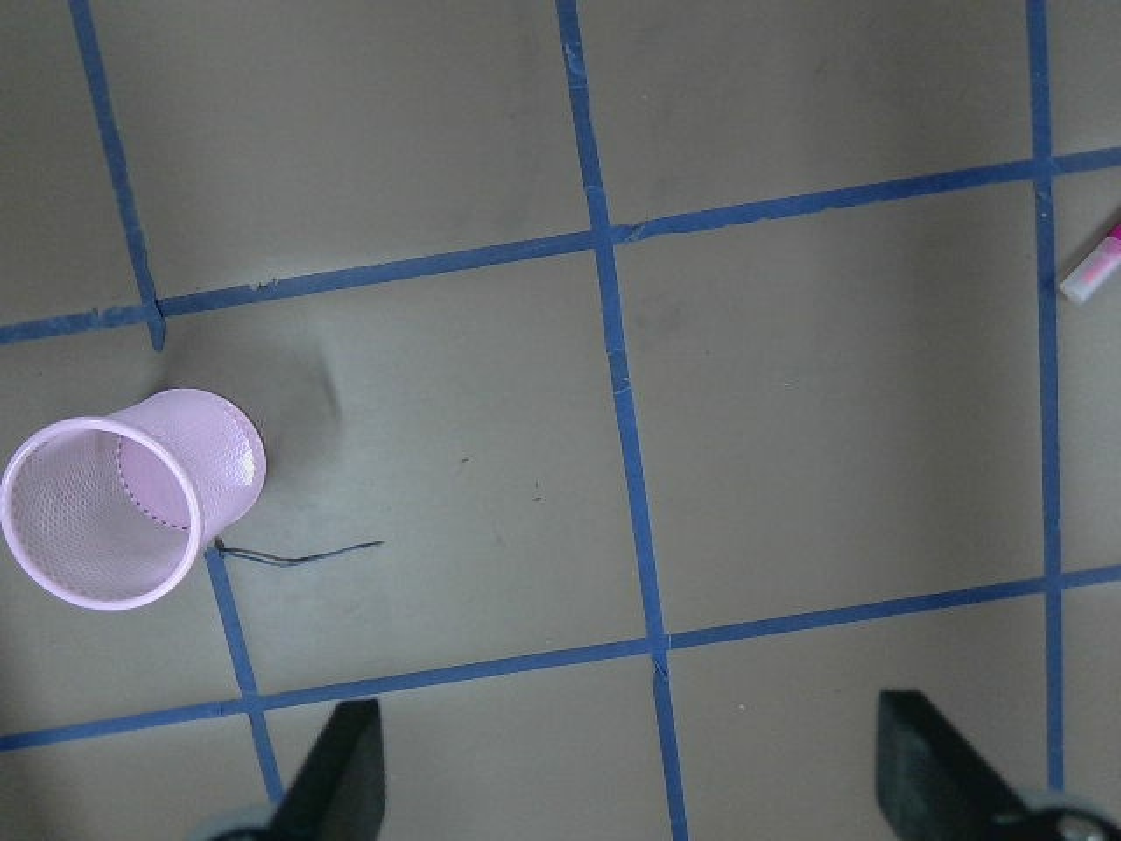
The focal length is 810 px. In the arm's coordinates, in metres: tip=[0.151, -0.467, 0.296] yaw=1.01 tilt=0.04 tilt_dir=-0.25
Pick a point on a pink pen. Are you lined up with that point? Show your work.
Pink pen: pixel (1076, 288)
Spot straight below the gripper: (580, 444)
Offset right in the picture ≈ 0.270 m
Offset up in the picture ≈ 0.081 m
Picture right, in the arm's axes = (cos(yaw), sin(yaw)) = (cos(1.01), sin(1.01)) = (0.532, 0.847)
Picture up, in the arm's axes = (-sin(yaw), cos(yaw)) = (-0.847, 0.532)
Move = offset right · picture right + offset up · picture up = 0.270 · (0.532, 0.847) + 0.081 · (-0.847, 0.532) = (0.075, 0.272) m
Target = tip + move = (0.151, -0.467) + (0.075, 0.272) = (0.226, -0.195) m
Distance to move = √(0.075² + 0.272²) = 0.282 m
Lined up (within 0.02 m)? 0.282 ≥ 0.02, so no
